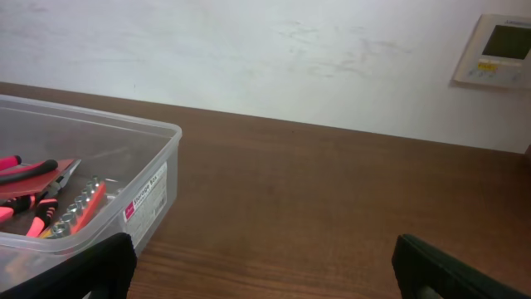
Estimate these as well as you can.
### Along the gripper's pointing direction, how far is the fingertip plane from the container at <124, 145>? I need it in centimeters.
23.9 centimeters

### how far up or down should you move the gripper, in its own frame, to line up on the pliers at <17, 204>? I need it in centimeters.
10.1 centimeters down

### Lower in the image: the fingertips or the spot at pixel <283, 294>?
the spot at pixel <283, 294>

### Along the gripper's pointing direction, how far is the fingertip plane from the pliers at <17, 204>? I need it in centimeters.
16.0 centimeters

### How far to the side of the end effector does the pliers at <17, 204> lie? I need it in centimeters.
26.2 centimeters to the left

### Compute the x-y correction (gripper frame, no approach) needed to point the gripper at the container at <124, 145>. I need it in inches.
7.0 inches to the left and 2.7 inches down

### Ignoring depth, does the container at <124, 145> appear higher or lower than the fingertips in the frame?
higher

